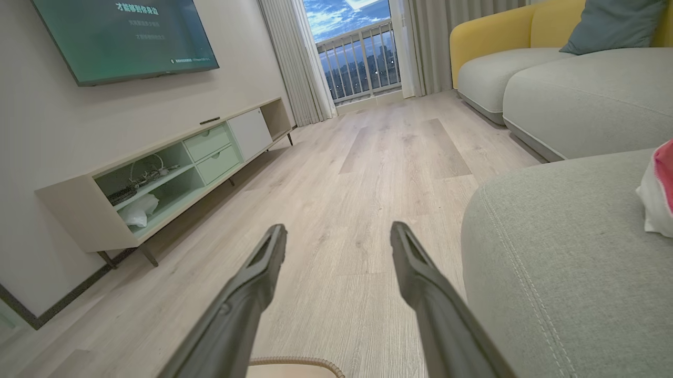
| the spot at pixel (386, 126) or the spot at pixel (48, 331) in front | spot at pixel (48, 331) |
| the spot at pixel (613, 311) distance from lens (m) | 0.20 |
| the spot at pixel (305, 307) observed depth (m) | 0.77 |
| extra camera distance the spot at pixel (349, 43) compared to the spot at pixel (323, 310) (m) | 2.66 |
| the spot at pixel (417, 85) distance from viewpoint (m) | 3.28 |
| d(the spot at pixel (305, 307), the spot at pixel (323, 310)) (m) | 0.06 |
